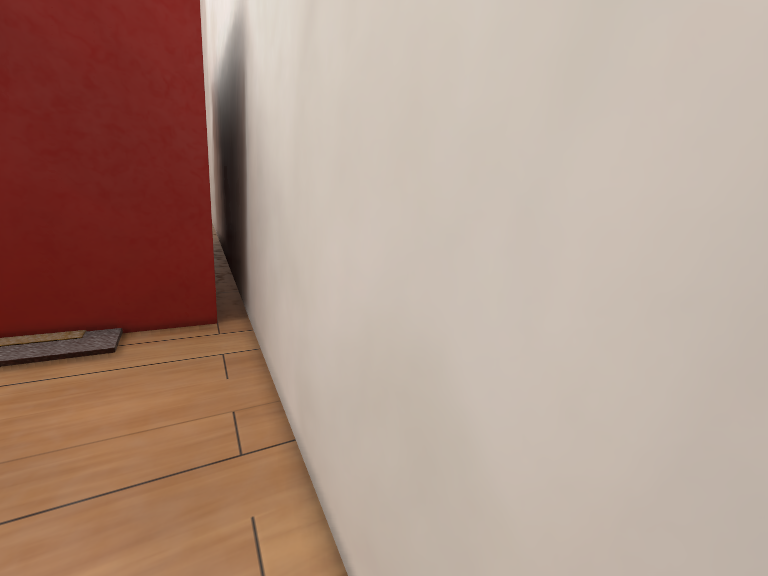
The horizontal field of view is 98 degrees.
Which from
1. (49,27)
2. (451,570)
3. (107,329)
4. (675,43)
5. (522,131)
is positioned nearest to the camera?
(675,43)

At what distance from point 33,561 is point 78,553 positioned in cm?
4.7

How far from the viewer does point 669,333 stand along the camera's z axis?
0.124 metres

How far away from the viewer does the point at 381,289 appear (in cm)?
31.5

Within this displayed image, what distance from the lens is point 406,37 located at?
0.255m

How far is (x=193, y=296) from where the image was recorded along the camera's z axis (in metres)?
1.043

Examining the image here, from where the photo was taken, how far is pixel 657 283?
12.6 cm

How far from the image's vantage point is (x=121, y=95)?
0.821 m

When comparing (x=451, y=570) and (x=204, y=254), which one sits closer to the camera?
(x=451, y=570)

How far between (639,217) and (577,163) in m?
0.037

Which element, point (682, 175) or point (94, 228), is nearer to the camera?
point (682, 175)

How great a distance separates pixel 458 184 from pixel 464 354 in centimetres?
11.1

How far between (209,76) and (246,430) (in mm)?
2307

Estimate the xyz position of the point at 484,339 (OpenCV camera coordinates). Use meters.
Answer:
(0.062, 0.032, 0.205)

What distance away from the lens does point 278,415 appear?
0.723 m

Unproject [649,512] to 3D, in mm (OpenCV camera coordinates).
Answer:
(106, 89, 133)

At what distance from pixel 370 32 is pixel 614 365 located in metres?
0.328

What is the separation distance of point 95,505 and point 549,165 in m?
0.725

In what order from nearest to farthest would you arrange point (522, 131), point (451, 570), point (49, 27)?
point (522, 131), point (451, 570), point (49, 27)

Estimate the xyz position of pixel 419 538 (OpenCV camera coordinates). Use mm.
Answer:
(30, 213, 284)

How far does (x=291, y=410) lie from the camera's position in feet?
2.229

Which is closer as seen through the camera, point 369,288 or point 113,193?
point 369,288

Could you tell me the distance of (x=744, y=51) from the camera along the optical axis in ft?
0.337
